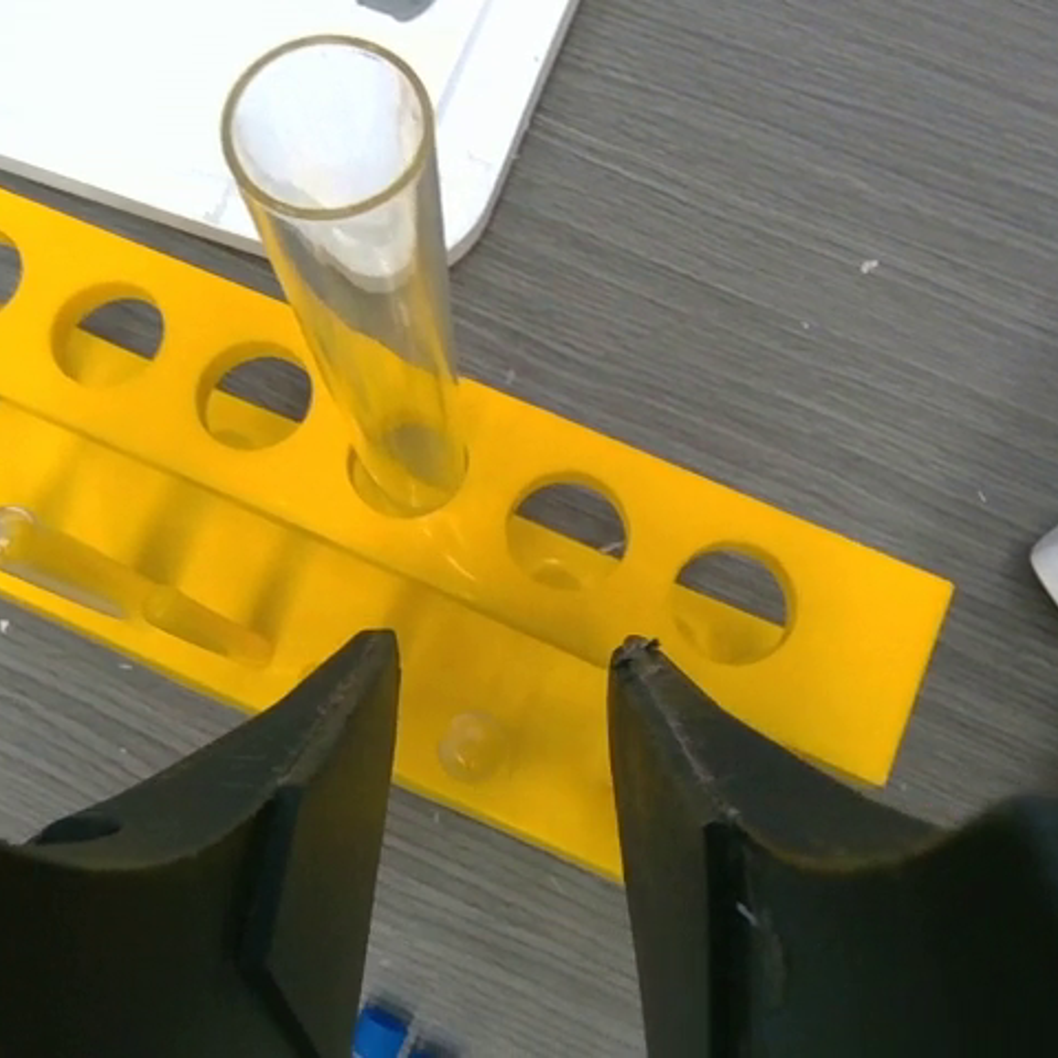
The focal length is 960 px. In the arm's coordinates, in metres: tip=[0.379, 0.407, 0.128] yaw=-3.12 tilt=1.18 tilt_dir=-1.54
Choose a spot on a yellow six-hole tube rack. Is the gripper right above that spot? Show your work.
Yellow six-hole tube rack: at (199, 523)
Where the gripper would land: (505, 725)
Offset right in the picture ≈ -0.081 m
Offset up in the picture ≈ 0.053 m
Picture right, in the arm's axes = (cos(yaw), sin(yaw)) = (cos(-3.12), sin(-3.12)) = (-1.000, -0.022)
Picture up, in the arm's axes = (-sin(yaw), cos(yaw)) = (0.022, -1.000)
Move = offset right × picture right + offset up × picture up = -0.081 × (-1.000, -0.022) + 0.053 × (0.022, -1.000) = (0.082, -0.051) m
Target = tip + move = (0.379, 0.407) + (0.082, -0.051) = (0.461, 0.356) m
Length of the move = √(0.082² + (-0.051)²) = 0.097 m
Lined up (within 0.02 m)? 0.097 ≥ 0.02, so no
